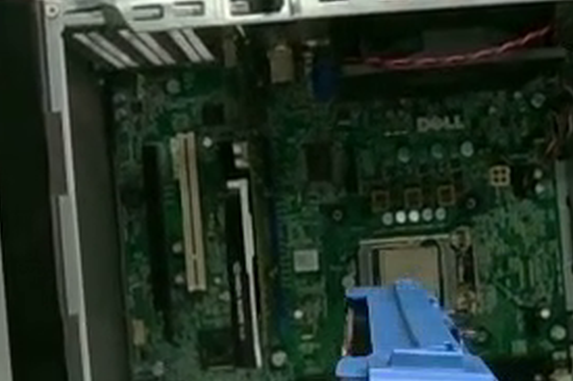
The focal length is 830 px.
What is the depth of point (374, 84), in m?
0.389
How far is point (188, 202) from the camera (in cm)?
44.0
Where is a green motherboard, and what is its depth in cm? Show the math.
Location: (280, 209)
Endpoints: (125, 269), (562, 260)
Size in pixels = sqrt((562 - 125)^2 + (269 - 260)^2) = 437 px
Physical size ≈ 24.3 cm
Depth = focal length * physical size / size in pixels = 830 * 24.3 / 437 = 46.2 cm
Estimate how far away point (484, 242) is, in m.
0.460
